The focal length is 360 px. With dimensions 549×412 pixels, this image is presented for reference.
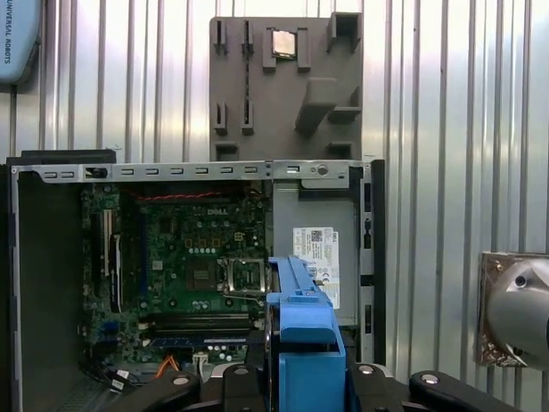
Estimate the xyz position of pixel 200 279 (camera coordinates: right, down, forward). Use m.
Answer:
(-0.099, 0.098, 0.468)

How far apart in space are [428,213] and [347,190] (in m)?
0.229

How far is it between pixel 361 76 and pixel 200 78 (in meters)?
0.223

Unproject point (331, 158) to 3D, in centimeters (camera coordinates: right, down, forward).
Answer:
(7.8, -6.5, 48.3)

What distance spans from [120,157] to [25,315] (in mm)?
236

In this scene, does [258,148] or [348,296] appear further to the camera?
[258,148]

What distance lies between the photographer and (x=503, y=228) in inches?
19.70

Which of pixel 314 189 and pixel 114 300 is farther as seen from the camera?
pixel 114 300

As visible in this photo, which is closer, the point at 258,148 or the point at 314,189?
the point at 314,189

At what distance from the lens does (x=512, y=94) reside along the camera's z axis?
19.84 inches

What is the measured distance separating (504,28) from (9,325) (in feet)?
2.298

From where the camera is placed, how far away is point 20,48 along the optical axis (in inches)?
17.72

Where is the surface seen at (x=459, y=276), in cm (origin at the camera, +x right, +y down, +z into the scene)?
(26.3, 9.9, 49.8)

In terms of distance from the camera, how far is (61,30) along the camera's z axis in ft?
1.604

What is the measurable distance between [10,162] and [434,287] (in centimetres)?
52.5

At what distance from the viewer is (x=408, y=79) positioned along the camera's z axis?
500mm

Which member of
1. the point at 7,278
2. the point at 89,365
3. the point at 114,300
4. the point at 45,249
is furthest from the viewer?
the point at 89,365

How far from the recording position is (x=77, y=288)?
45.2 centimetres

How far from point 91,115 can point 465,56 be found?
534 mm

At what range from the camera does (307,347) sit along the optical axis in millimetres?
119

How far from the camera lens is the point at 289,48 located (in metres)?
0.480

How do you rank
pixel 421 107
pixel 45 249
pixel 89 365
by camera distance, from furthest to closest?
pixel 421 107, pixel 89 365, pixel 45 249

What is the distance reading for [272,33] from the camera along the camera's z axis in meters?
0.475
